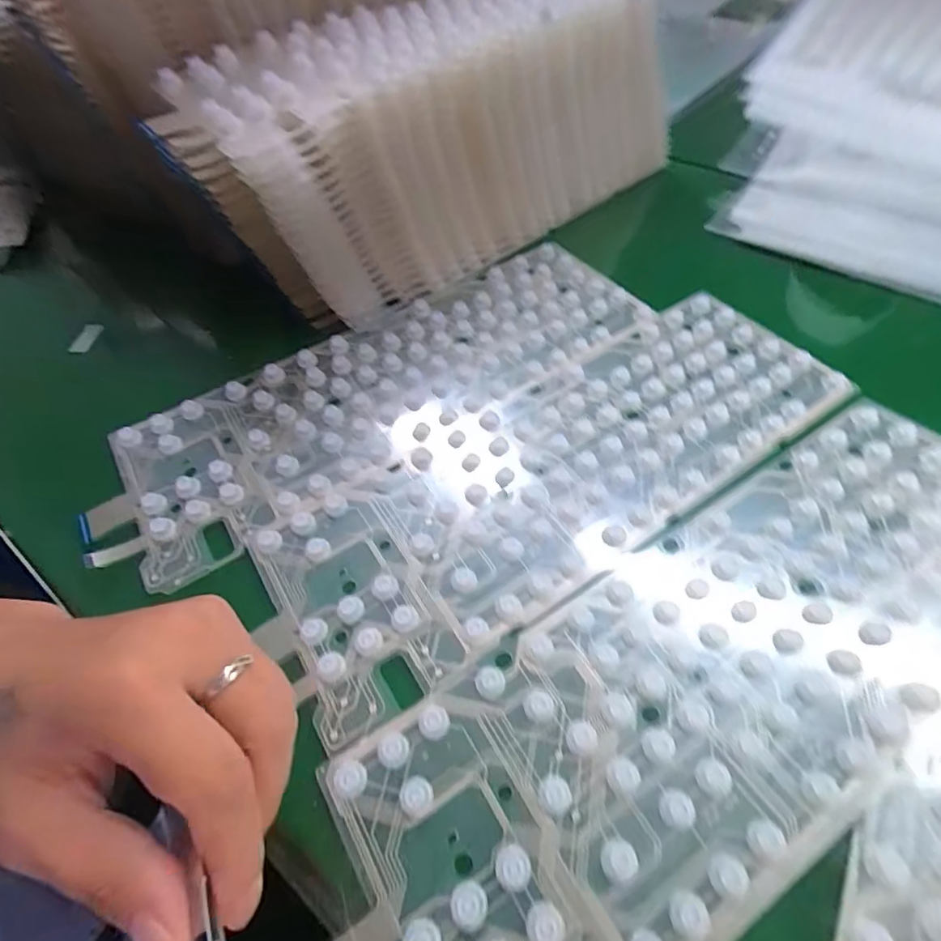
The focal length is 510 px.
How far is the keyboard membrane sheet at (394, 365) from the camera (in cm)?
33.1
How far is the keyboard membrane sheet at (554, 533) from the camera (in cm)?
28.4
